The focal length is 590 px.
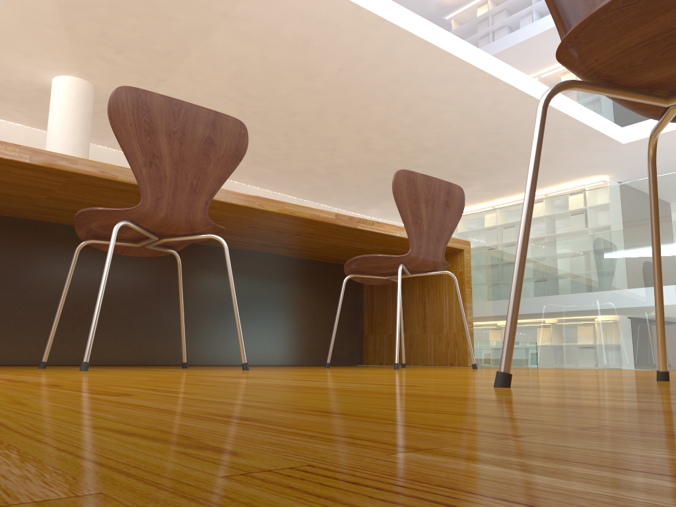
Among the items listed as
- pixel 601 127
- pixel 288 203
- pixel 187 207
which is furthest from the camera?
pixel 601 127

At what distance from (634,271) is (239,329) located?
1.68 metres

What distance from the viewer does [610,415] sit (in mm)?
300

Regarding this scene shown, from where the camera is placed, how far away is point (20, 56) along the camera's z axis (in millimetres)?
5888

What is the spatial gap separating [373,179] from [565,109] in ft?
10.7

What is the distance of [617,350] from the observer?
2378 mm

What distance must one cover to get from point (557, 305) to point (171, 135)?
6.06 ft

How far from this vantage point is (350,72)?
619 centimetres

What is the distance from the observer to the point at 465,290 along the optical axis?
2.80 m

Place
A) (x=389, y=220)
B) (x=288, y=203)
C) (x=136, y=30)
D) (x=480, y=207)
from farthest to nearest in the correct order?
(x=389, y=220), (x=480, y=207), (x=136, y=30), (x=288, y=203)

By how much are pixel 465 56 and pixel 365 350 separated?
12.3 feet

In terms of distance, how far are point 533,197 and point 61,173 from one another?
148 centimetres

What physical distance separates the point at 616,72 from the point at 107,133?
7.91 metres

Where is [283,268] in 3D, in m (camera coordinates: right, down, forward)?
(-0.28, 0.08, 3.02)

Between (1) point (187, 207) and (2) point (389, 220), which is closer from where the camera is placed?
(1) point (187, 207)

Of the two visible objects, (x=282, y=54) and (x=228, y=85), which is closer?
(x=282, y=54)

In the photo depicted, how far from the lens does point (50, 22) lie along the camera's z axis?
532 cm

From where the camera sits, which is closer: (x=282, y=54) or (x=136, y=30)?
(x=136, y=30)

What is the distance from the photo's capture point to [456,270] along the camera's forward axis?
9.35 ft

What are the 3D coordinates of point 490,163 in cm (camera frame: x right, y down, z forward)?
(216, -128, 829)

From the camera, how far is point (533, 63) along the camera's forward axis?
9.44 metres

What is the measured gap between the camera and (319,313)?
3125 millimetres

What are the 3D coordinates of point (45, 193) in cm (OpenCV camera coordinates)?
(-96, -20, 191)
